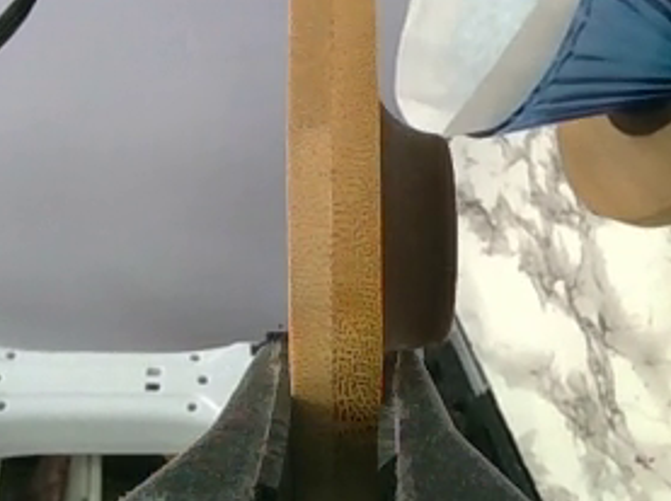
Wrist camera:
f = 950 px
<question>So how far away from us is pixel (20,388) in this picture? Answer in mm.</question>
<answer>561mm</answer>
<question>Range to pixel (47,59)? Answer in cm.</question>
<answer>75.0cm</answer>
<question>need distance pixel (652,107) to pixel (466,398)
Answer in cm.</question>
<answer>36.6cm</answer>
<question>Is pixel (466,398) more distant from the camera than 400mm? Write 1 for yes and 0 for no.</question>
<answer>1</answer>
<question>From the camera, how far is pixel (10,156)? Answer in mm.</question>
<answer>788mm</answer>
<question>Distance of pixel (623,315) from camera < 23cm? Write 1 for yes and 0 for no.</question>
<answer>0</answer>
